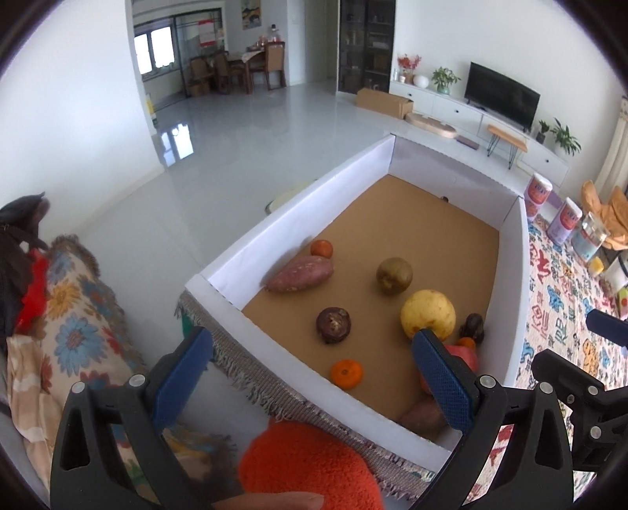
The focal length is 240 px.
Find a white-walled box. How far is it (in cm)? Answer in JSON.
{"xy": [230, 271], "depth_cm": 23.7}
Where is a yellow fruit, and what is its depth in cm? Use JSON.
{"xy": [426, 308], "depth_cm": 21.6}
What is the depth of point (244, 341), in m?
0.163
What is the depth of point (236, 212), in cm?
126.8
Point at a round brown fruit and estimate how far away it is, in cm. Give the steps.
Position in the image: (332, 321)
Edges: (333, 307), (333, 343)
Apparent size = 343 - 307 = 36 px
True size: about 4.1 cm
Distance from the camera = focal length * true size / apparent size = 240 * 4.1 / 36 = 27.3 cm
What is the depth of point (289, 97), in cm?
286.5
